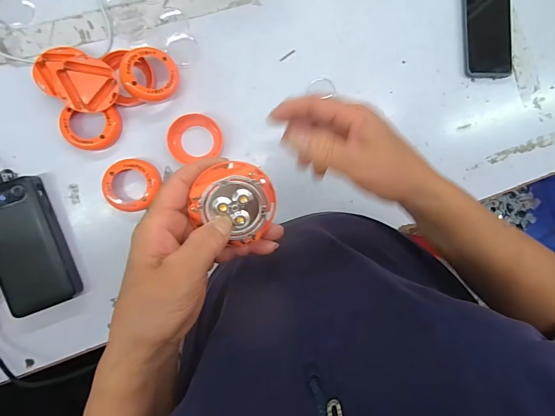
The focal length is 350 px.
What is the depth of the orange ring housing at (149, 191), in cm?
44.3
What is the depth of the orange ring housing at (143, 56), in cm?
43.3
